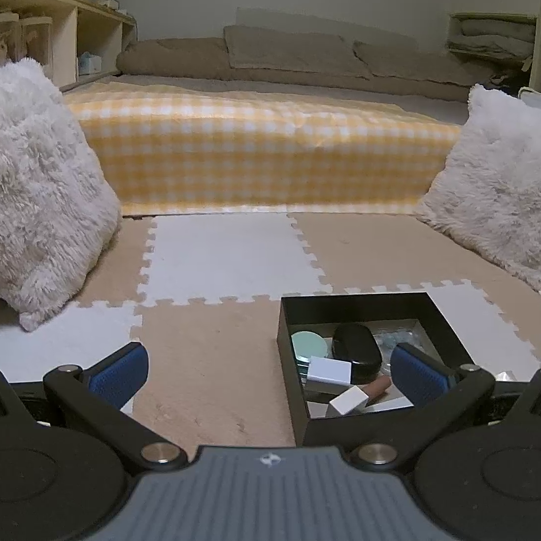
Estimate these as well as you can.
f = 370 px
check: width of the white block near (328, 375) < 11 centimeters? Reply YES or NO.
YES

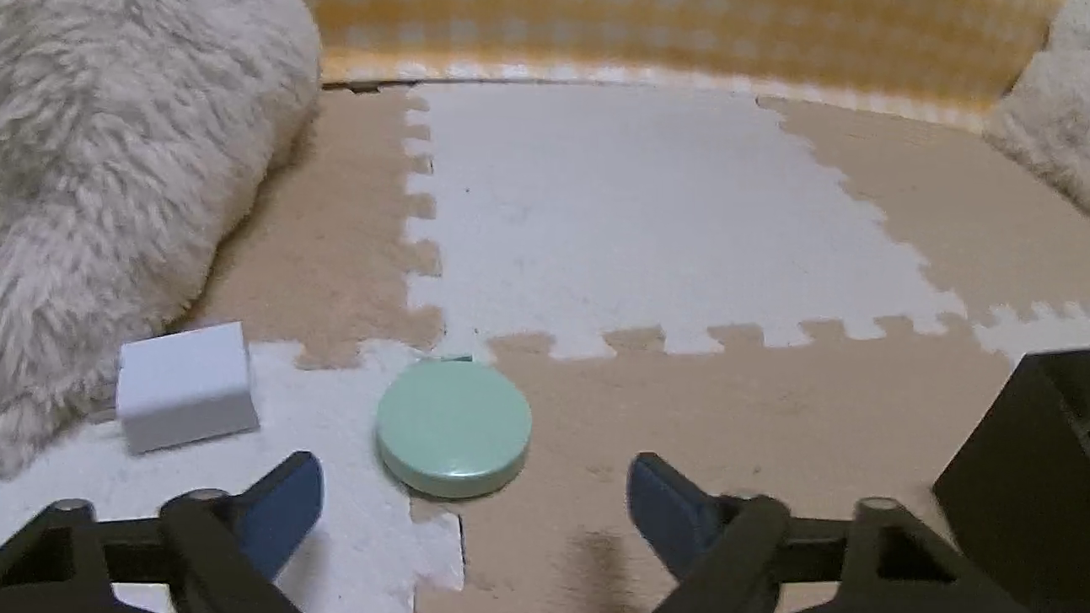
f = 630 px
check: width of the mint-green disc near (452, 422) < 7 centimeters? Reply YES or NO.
YES

